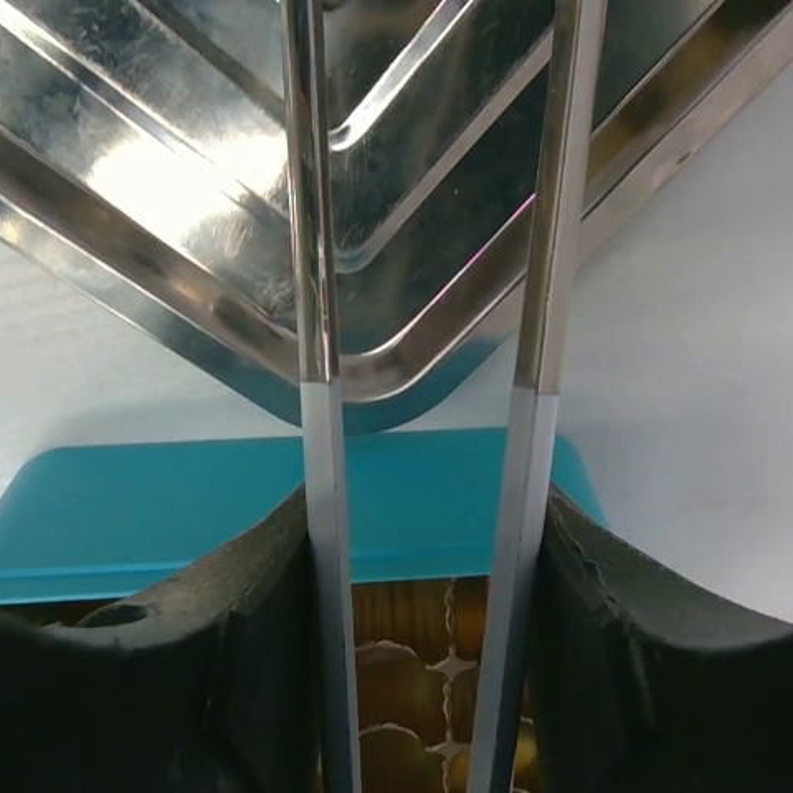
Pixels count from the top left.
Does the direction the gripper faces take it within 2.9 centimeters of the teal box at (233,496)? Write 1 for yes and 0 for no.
0
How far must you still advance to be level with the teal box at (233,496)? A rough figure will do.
Looks like 2 centimeters.
